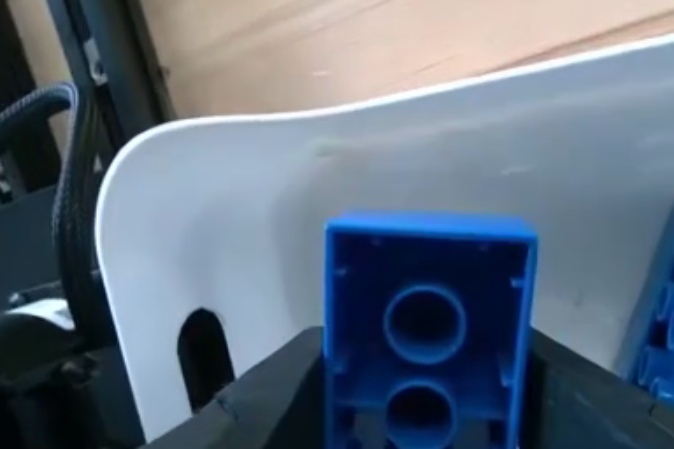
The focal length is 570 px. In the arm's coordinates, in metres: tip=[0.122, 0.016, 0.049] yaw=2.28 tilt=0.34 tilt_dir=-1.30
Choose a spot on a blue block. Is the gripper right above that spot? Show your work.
Blue block: pixel (425, 384)
Spot straight below the gripper: (425, 356)
Error right in the picture ≈ 0.005 m
Error up in the picture ≈ 0.004 m
Picture right, in the arm's axes = (cos(yaw), sin(yaw)) = (cos(2.28), sin(2.28)) = (-0.651, 0.759)
Picture up, in the arm's axes = (-sin(yaw), cos(yaw)) = (-0.759, -0.651)
Move = error right × picture right + error up × picture up = 0.005 × (-0.651, 0.759) + 0.004 × (-0.759, -0.651) = (-0.006, 0.001) m
New position = tip + move = (0.122, 0.016) + (-0.006, 0.001) = (0.116, 0.017) m
Length of the move = √((-0.006)² + 0.001²) = 0.006 m
Lined up (within 0.02 m)? 0.006 < 0.02, so yes
